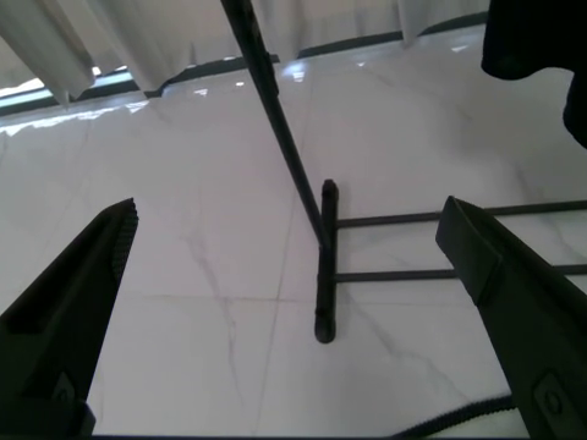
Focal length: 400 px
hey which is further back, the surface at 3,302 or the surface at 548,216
The surface at 3,302
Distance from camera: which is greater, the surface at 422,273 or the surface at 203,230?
The surface at 203,230
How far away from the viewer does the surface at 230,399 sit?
0.788 metres
